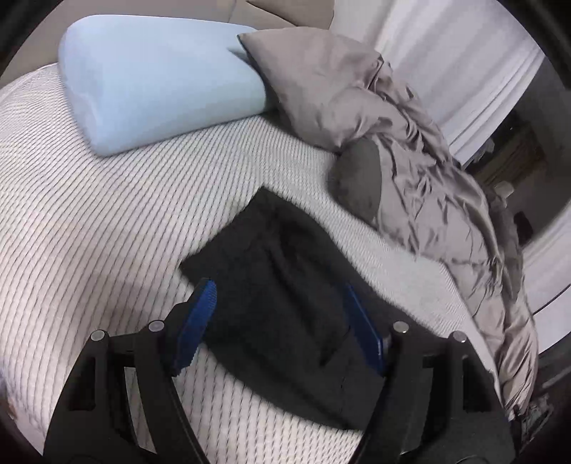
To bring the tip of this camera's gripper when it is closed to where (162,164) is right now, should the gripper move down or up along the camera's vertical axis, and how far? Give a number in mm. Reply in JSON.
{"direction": "up", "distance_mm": 125}

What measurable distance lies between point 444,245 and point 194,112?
2.297 feet

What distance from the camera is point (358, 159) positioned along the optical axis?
0.456m

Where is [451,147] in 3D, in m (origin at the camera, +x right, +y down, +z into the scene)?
(1.263, -0.592, 1.147)

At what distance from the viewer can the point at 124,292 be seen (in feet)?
0.541

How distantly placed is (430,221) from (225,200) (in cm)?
57.2

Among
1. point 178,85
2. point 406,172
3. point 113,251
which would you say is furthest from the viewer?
point 406,172

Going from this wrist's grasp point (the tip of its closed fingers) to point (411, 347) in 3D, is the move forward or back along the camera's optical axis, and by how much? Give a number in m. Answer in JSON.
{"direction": "back", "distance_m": 0.070}

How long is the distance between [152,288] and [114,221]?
88mm

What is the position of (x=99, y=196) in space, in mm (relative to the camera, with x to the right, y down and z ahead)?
(-206, -37, 191)

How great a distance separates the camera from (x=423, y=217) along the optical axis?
0.528 m

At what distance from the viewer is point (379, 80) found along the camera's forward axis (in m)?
0.522

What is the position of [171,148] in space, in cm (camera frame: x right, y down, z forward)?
(-16.1, -12.2, 29.2)

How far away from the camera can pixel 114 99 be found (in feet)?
0.592

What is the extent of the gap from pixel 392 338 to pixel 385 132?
62.7 cm

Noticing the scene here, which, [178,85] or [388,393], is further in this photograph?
[178,85]

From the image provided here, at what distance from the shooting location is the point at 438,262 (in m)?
0.520

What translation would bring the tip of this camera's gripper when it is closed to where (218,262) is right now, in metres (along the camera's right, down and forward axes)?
(-0.065, 0.002, 0.103)

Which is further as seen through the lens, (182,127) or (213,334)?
(182,127)

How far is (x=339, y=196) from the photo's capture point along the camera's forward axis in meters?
0.452

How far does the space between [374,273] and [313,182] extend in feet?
0.734

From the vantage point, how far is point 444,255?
498 mm

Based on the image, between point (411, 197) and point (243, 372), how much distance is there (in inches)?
22.69

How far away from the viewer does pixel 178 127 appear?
0.293 meters

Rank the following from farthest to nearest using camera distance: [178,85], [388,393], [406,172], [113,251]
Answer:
[406,172] > [178,85] > [113,251] > [388,393]

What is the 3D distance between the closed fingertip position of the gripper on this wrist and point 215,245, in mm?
134

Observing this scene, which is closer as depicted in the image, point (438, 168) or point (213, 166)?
point (213, 166)
